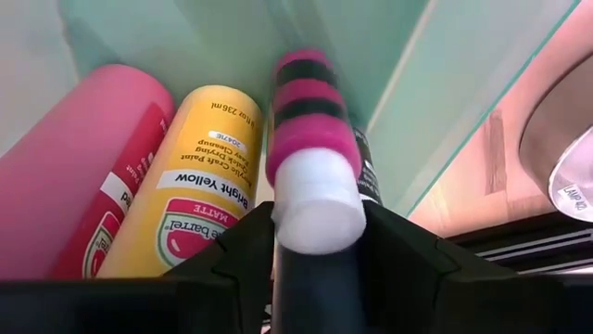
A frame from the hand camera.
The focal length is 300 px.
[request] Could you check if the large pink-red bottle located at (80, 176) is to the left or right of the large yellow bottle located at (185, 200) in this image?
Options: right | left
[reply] left
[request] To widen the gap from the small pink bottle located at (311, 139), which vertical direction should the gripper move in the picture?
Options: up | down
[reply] down
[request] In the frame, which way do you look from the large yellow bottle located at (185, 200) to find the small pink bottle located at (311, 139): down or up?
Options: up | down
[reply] up
